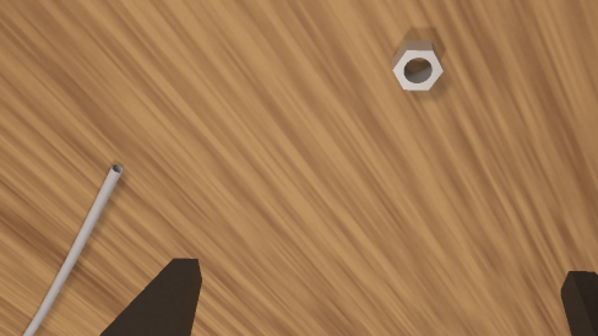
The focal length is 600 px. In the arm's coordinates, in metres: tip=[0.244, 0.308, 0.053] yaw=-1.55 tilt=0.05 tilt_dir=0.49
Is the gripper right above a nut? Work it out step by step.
Nut: pixel (417, 77)
Where the gripper would land: (376, 29)
Offset right in the image ~ 0.016 m
Offset up in the image ~ -0.017 m
Image right, in the arm's axes = (cos(yaw), sin(yaw)) = (cos(-1.55), sin(-1.55)) = (0.021, -1.000)
Image up, in the arm's axes = (-sin(yaw), cos(yaw)) = (1.000, 0.021)
Move = offset right * image right + offset up * image up = 0.016 * (0.021, -1.000) + (-0.017) * (1.000, 0.021) = (-0.017, -0.016) m
Goal = tip + move = (0.244, 0.308) + (-0.017, -0.016) = (0.227, 0.292) m
Distance to move = sqrt((-0.017)**2 + (-0.016)**2) = 0.023 m
Lined up (within 0.02 m)? 0.023 >= 0.02, so no
